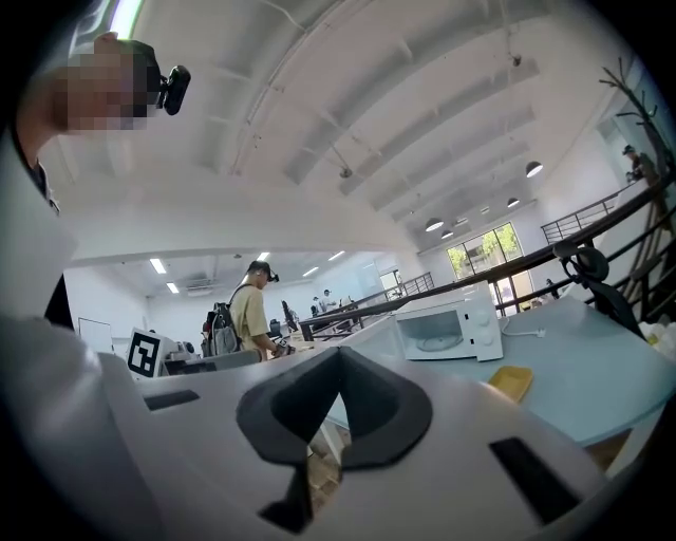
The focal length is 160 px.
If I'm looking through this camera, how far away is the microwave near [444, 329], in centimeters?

It's 75.9 cm away.

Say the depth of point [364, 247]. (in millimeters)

About 3930 mm.

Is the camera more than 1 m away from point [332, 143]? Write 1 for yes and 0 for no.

1

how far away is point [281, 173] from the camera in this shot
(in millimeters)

It's roughly 2662 mm from the lens.

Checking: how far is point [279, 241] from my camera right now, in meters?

It's about 2.398 m away.

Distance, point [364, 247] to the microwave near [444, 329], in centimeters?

328.6 cm or so.

